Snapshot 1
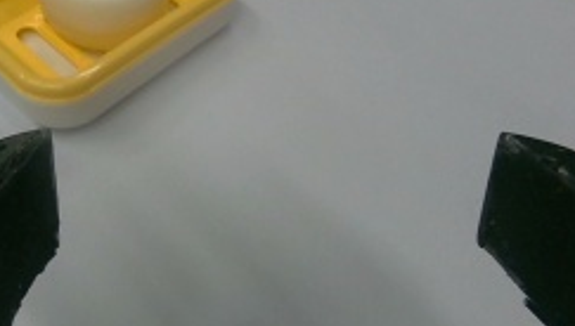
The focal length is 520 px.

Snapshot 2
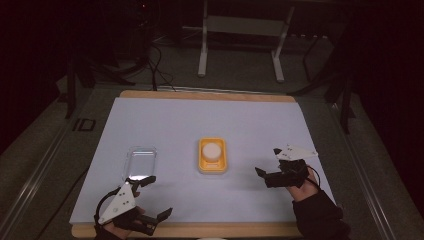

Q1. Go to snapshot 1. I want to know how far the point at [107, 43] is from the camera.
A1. 0.234 meters.

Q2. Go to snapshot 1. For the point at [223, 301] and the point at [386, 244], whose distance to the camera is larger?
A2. The more distant is the point at [386, 244].

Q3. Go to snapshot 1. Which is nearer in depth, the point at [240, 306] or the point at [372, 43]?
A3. The point at [240, 306] is nearer.

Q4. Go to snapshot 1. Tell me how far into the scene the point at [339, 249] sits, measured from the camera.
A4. It's about 0.233 meters away.

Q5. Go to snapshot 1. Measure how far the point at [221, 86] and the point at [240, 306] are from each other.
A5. ~0.113 meters

